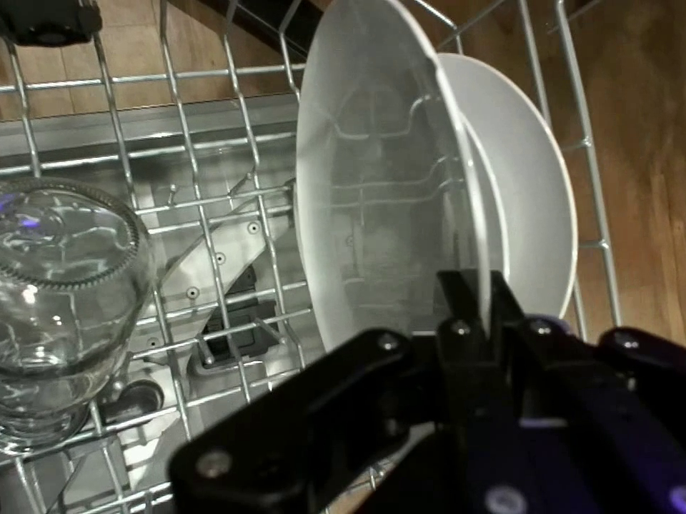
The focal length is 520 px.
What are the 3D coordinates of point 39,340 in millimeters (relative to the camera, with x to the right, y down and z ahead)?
(-119, 33, 215)

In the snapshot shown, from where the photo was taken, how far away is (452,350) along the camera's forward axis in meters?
0.116

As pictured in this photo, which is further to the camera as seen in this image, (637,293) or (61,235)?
(637,293)

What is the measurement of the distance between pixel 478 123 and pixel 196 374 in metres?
0.260

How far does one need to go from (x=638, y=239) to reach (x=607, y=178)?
17.2 centimetres

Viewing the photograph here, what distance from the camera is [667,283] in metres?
1.253

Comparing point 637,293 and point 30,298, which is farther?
point 637,293

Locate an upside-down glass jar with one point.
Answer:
(47, 306)

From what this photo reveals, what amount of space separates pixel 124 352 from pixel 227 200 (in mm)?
151

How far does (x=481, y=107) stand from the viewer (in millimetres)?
268

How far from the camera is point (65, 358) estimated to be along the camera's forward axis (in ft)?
0.744

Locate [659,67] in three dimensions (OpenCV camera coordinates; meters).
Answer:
(0.778, -0.467, 1.237)

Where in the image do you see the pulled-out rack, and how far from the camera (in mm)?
(587, 142), 288 mm

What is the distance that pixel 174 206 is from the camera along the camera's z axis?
14.18 inches

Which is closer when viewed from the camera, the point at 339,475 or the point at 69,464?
the point at 339,475

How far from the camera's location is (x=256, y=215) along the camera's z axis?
386mm

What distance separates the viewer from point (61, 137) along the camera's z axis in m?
0.679

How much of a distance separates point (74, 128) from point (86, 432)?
49.1cm

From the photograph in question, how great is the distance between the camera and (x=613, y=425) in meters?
0.083
